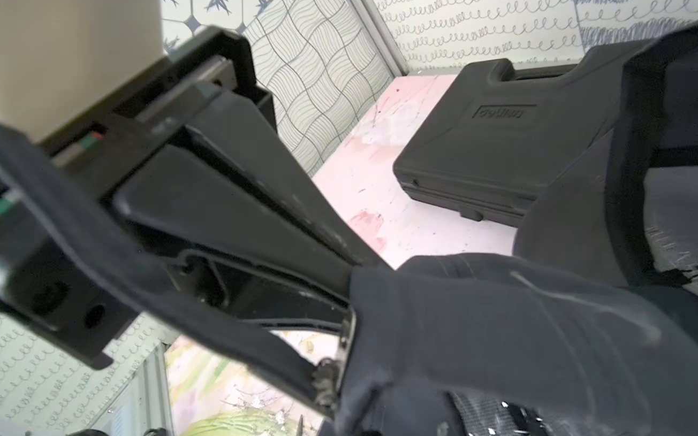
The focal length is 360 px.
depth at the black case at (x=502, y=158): 361 mm
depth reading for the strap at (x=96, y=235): 78 mm
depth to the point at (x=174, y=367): 625 mm
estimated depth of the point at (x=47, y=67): 80 mm
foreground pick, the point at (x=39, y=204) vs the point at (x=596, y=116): The point at (x=39, y=204)
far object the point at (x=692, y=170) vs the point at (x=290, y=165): The point at (x=692, y=170)
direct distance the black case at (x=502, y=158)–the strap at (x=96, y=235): 355 mm
